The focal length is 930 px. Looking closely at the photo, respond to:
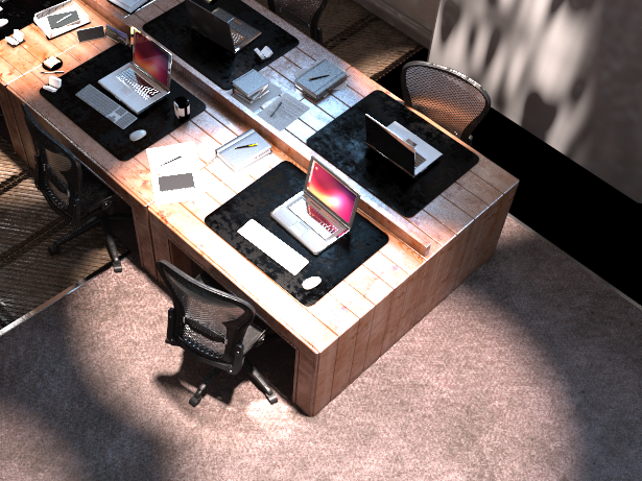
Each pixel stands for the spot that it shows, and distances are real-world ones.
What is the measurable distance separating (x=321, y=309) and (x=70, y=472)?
1.67m

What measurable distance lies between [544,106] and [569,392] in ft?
6.74

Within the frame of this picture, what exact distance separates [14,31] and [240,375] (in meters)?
2.72

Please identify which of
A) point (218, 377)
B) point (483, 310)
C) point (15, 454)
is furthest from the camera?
point (483, 310)

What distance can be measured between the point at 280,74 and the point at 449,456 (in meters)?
2.63

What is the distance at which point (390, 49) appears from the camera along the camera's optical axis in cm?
737

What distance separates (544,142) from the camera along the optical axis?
6.86m

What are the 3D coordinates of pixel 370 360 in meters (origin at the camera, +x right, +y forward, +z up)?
(0.29, 5.50, -0.72)

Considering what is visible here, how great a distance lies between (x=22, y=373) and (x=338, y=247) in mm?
2025

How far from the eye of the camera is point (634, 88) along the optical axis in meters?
5.86

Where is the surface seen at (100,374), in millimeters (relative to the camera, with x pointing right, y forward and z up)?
(-1311, 5440, -795)

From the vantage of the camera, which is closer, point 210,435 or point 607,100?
point 210,435

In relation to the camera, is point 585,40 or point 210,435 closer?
point 210,435

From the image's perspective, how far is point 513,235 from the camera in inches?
247

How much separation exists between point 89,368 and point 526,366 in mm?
2642

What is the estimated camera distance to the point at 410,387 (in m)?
5.51

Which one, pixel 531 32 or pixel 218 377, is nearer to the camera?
pixel 218 377

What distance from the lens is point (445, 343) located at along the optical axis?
5710 mm

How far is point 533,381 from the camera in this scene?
5.58 m

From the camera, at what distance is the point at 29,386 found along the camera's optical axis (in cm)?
536

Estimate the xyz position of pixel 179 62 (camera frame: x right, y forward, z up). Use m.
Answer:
(-0.90, 5.93, 1.13)

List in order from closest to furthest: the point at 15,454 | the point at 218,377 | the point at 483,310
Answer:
the point at 15,454 → the point at 218,377 → the point at 483,310

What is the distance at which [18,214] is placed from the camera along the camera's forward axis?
6161 mm
